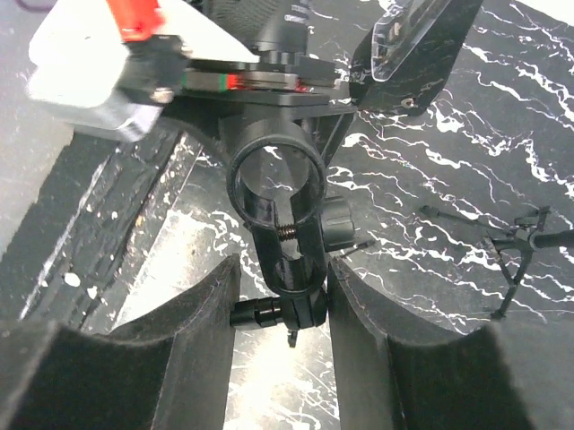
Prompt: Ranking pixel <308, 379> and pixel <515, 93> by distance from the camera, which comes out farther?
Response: Pixel <515, 93>

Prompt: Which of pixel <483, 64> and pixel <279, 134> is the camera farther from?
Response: Pixel <483, 64>

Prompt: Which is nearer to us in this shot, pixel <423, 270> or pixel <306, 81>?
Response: Pixel <306, 81>

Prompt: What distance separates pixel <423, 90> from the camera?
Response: 17.2 inches

